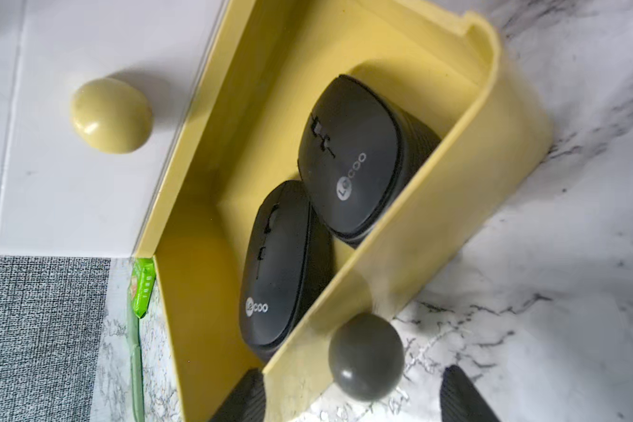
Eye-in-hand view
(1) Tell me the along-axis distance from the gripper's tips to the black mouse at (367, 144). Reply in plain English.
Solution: The forward distance from the fingertips along the gripper's pointing direction to the black mouse at (367, 144) is 60 millimetres.
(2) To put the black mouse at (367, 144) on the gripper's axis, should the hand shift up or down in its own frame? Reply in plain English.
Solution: In the tool frame, pointing straight at the black mouse at (367, 144) requires the gripper to move up.
